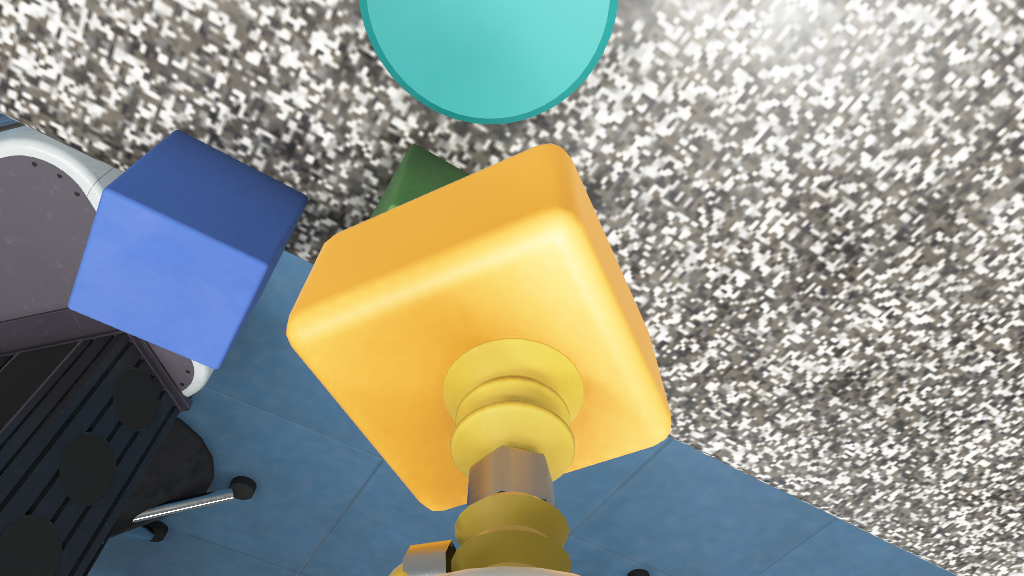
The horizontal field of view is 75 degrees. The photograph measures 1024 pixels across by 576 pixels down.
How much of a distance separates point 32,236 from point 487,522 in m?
1.317

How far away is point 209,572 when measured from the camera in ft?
6.773

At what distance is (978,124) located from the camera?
413mm

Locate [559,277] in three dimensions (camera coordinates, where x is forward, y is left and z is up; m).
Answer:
(0.104, -0.007, 0.002)

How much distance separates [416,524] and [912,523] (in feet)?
5.022

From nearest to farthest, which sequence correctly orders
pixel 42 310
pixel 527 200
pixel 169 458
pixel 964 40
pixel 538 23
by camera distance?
pixel 527 200 → pixel 538 23 → pixel 964 40 → pixel 42 310 → pixel 169 458

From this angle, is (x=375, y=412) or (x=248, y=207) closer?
(x=375, y=412)

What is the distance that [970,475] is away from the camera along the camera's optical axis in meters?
0.589

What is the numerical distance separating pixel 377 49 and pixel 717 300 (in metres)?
0.293

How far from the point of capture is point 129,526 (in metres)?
1.652

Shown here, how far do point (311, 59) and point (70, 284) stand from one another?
103.3 cm

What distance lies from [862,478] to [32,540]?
1.073 metres

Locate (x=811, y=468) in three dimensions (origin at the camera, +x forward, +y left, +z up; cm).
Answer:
(58.5, -26.3, -15.8)

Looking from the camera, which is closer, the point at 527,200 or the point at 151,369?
the point at 527,200

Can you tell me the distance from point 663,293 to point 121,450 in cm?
106.2

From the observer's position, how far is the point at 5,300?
3.929 feet

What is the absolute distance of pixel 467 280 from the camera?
105 mm

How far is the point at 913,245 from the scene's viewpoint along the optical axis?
46.1 centimetres

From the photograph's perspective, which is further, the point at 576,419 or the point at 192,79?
the point at 192,79

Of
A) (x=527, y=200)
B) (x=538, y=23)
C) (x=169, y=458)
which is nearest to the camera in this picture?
(x=527, y=200)

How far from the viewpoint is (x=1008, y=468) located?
22.97 inches

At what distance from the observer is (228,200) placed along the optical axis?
15.41 inches

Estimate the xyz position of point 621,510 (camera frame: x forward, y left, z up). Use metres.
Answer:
(1.891, -0.310, -0.631)
